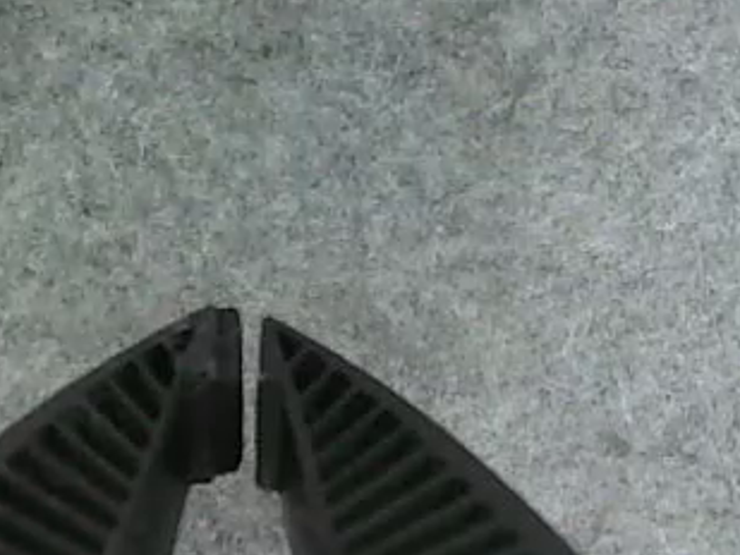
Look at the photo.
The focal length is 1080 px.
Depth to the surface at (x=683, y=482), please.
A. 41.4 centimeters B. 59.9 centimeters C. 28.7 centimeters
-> C
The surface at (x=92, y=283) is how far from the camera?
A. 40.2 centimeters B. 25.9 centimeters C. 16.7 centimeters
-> B
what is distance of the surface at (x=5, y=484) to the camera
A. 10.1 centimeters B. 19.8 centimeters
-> A
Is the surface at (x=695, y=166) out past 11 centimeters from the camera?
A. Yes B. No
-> A
